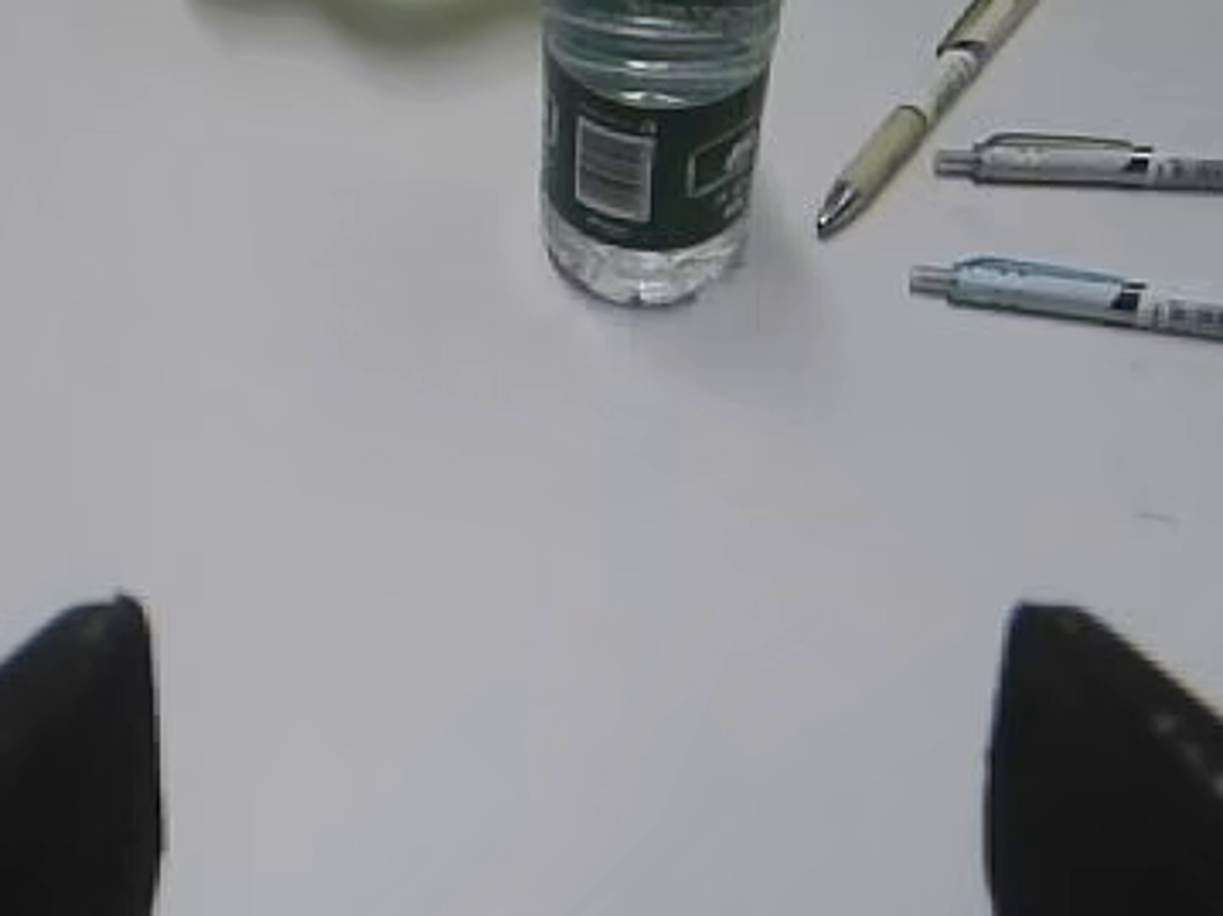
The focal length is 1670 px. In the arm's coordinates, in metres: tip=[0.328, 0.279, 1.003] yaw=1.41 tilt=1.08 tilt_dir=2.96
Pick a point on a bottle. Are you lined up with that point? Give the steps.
Bottle: at (666, 28)
Spot straight below the gripper: below the picture
Error right in the picture ≈ 0.030 m
Error up in the picture ≈ 0.243 m
Picture right, in the arm's axes = (cos(yaw), sin(yaw)) = (cos(1.41), sin(1.41)) = (0.160, 0.987)
Picture up, in the arm's axes = (-sin(yaw), cos(yaw)) = (-0.987, 0.160)
Move = error right × picture right + error up × picture up = 0.030 × (0.160, 0.987) + 0.243 × (-0.987, 0.160) = (-0.235, 0.068) m
Goal = tip + move = (0.328, 0.279) + (-0.235, 0.068) = (0.093, 0.347) m
Length of the move = √((-0.235)² + 0.068²) = 0.245 m
Lined up (within 0.02 m)? 0.245 ≥ 0.02, so no
